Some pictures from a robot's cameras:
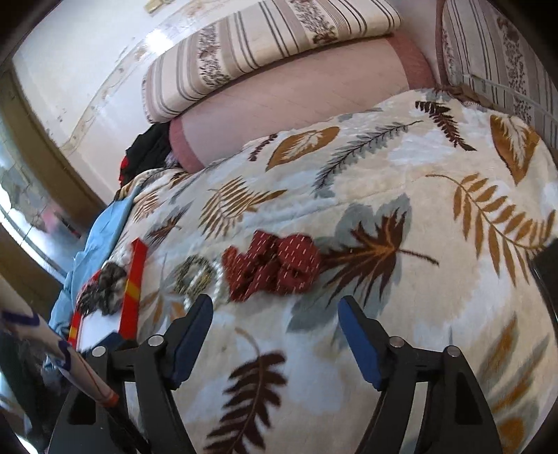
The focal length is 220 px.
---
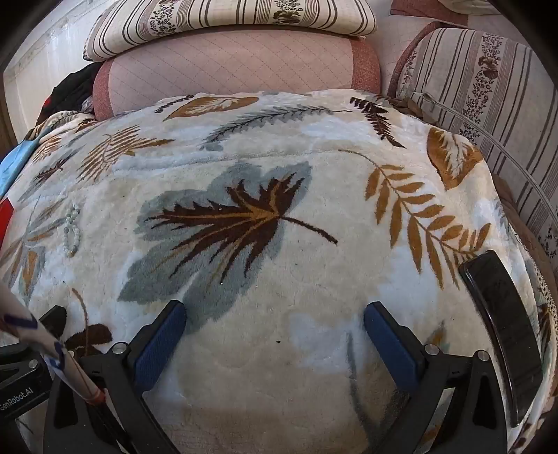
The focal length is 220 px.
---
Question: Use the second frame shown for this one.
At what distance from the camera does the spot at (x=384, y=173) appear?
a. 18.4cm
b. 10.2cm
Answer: a

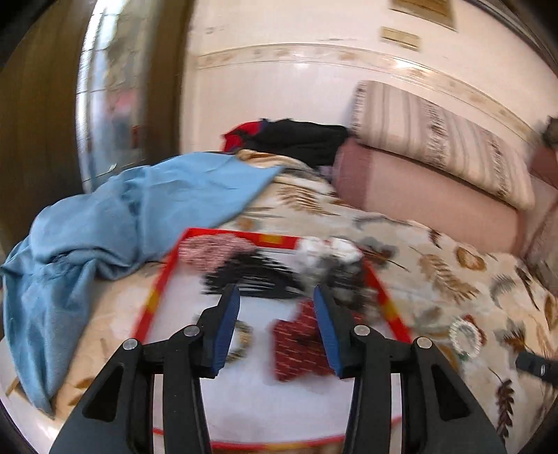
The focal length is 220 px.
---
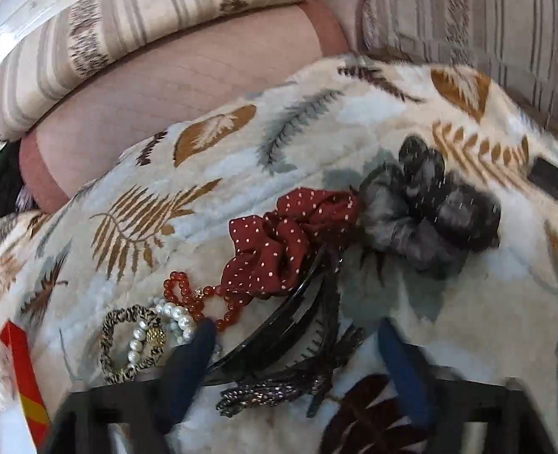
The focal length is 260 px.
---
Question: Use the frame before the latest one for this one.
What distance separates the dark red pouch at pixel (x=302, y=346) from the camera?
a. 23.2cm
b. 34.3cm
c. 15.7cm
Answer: c

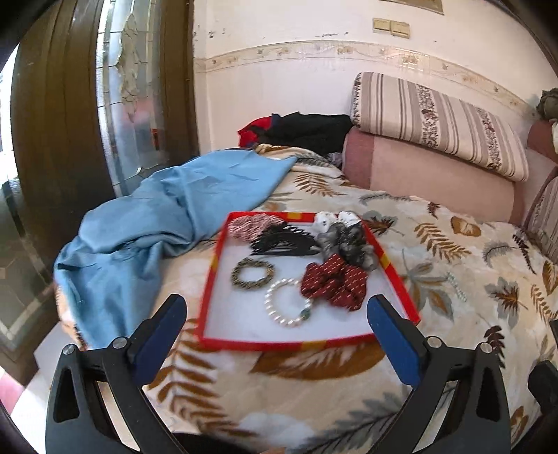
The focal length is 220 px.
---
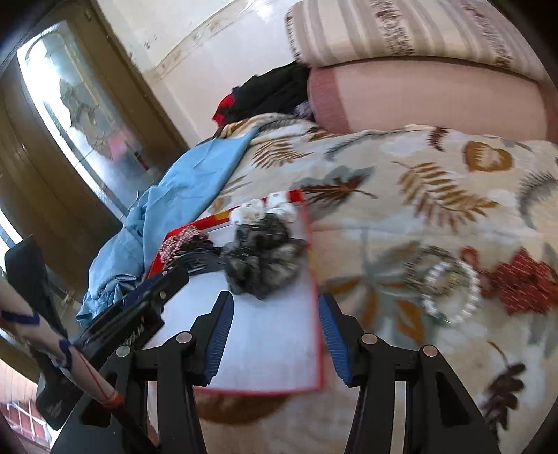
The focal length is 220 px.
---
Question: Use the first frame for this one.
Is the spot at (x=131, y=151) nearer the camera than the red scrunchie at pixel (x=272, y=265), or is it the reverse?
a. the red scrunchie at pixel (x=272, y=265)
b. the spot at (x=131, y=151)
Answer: a

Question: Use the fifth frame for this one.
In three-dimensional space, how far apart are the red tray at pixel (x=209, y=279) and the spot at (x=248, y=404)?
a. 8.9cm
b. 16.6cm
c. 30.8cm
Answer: b

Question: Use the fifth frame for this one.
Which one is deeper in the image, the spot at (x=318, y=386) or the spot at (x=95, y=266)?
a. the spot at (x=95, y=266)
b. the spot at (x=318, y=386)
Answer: a

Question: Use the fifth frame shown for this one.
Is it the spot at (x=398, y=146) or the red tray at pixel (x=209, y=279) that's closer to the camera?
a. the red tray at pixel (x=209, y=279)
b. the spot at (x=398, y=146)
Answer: a

